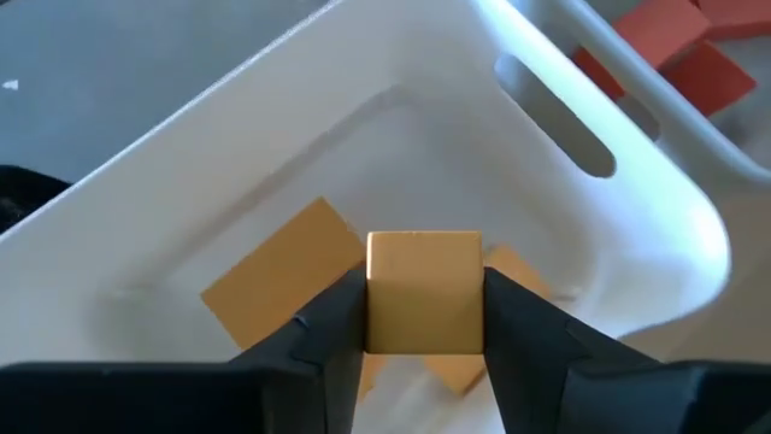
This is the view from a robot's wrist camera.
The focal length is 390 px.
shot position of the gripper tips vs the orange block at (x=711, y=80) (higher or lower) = lower
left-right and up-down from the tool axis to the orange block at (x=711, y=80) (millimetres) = right 136, up 55
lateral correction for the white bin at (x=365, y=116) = left
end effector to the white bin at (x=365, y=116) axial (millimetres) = 99
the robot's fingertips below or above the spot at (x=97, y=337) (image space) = above
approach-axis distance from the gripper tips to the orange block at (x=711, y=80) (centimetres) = 9.0
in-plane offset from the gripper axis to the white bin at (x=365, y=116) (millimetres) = left 22, up 38
